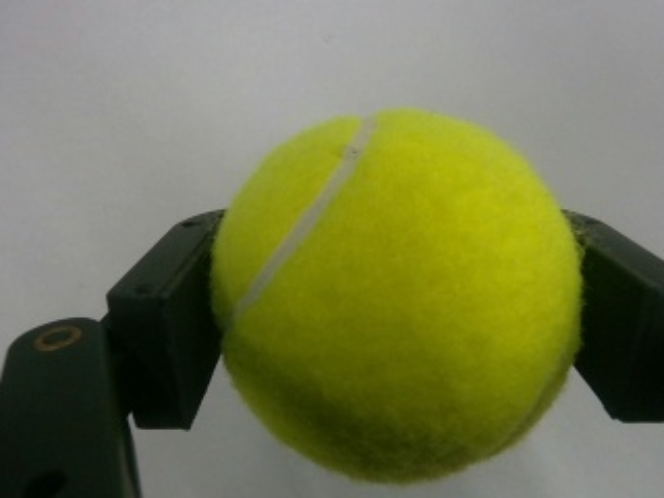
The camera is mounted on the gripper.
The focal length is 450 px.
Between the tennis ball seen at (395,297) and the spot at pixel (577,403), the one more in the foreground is the tennis ball seen at (395,297).
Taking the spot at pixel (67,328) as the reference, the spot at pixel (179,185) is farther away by 4.5 in.
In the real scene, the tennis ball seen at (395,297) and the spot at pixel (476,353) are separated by 0.6 in, point to point.
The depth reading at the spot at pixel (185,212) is 7.4 in.
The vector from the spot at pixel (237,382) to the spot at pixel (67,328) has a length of 1.2 in.
